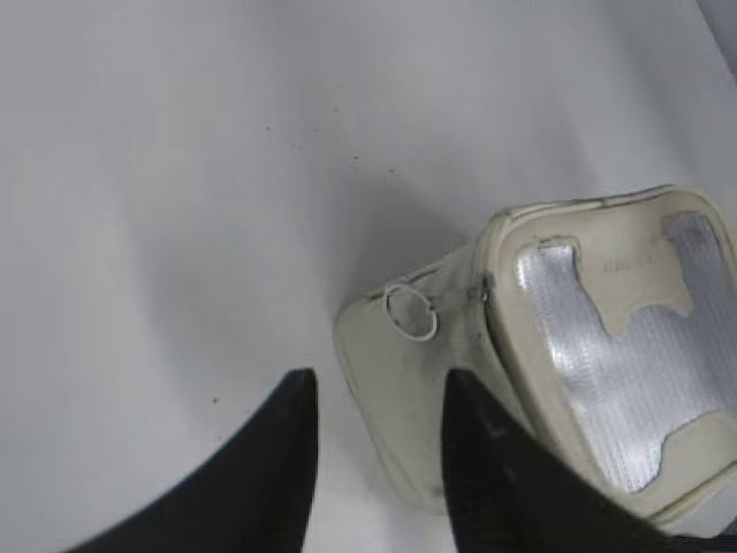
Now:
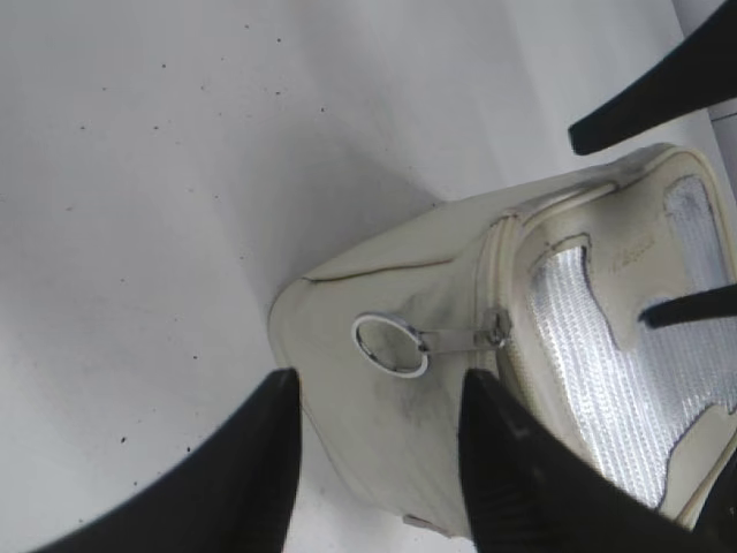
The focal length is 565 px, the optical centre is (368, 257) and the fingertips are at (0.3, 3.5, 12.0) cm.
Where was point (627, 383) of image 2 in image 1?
[616, 365]
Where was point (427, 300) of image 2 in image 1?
[442, 275]
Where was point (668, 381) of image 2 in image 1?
[662, 375]
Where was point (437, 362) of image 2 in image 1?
[444, 322]
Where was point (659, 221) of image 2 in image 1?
[657, 243]
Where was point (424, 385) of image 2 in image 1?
[437, 345]
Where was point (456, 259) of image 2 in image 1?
[463, 247]
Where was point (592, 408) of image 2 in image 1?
[579, 377]
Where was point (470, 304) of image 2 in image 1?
[467, 272]
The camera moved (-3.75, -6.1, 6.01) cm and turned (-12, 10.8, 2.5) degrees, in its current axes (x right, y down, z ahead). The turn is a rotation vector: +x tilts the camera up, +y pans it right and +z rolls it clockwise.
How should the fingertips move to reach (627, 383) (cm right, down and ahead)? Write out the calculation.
Same point in image 1: (616, 365)
Lens distortion: small
With the camera's turn undone = (616, 365) rotated by (12, -10.8, -2.5) degrees = (496, 234)
Parallax in y = 234 - 383 = -149 px
Pixels from centre = 234 - 257 = -23 px
Depth = (focal length * move down - pixels from centre * move ahead) / parallax = (565 * (-6.1) - (-23) * 6.01) / (-149) = (-3446.5 - (-138.23)) / (-149) = -3308.27 / (-149) = 22.2 cm
Right of the camera ~ 10.0 cm
Down from the camera ~ 4.9 cm
Offset = (right, down, depth) - fingertips = (10.0, 4.9, 22.2) - (0.3, 3.5, 12.0) = (9.7, 1.4, 10.2) cm
Between the fingers? no
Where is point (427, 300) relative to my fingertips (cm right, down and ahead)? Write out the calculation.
Same point in image 1: (442, 275)
Lens distortion: small
With the camera's turn undone = (442, 275) rotated by (12, -10.8, -2.5) degrees = (333, 155)
Parallax in y = 155 - 300 = -145 px
Pixels from centre = 155 - 257 = -102 px
Depth = (focal length * move down - pixels from centre * move ahead) / parallax = (565 * (-6.1) - (-102) * 6.01) / (-145) = (-3446.5 - (-613.02)) / (-145) = -2833.48 / (-145) = 19.5 cm
Right of the camera = (x - centre x) * depth / focal length = (427 - 368) * 19.5 / 565 = 2.0 cm
Down from the camera = (y - centre y) * depth / focal length = (300 - 257) * 19.5 / 565 = 1.5 cm
Offset = (right, down, depth) - fingertips = (2.0, 1.5, 19.5) - (0.3, 3.5, 12.0) = (1.7, -2.0, 7.5) cm
Between the fingers? no
